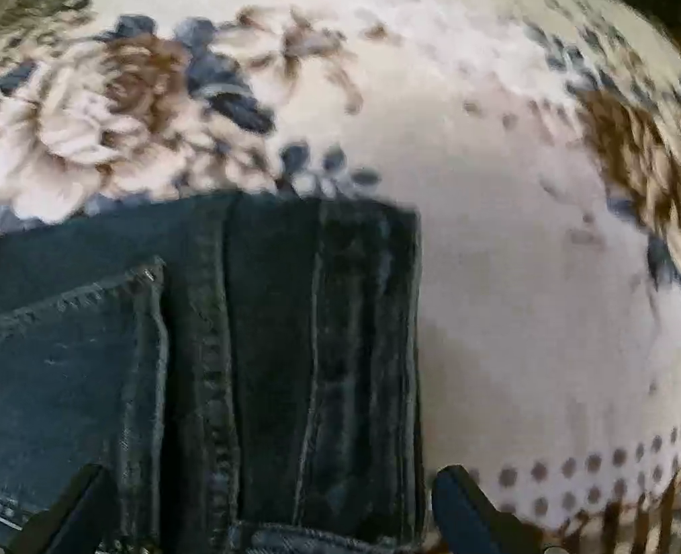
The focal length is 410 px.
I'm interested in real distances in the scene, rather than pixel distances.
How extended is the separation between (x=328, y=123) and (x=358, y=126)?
17 mm

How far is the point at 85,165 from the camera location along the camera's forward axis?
0.704 feet

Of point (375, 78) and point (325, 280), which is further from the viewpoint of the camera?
point (375, 78)

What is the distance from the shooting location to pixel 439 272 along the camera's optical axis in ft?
0.642

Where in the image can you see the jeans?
(154, 394)

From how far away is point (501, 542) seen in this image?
0.225 feet

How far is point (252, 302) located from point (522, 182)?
169 mm

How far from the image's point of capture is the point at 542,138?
9.13 inches

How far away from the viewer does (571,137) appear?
23.4 cm

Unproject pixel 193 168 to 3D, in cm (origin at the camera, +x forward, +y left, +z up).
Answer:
(21.4, 7.8, 6.2)

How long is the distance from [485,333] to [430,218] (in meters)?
0.063

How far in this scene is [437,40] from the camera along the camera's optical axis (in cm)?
25.8

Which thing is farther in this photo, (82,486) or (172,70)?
(172,70)

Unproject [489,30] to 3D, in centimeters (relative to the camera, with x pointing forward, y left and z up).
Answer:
(25.7, -11.8, 18.7)

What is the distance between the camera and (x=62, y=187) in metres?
0.209

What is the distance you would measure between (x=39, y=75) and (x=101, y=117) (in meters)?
0.109

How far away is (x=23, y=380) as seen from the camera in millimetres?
136

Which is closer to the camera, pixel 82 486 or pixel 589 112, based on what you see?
pixel 82 486
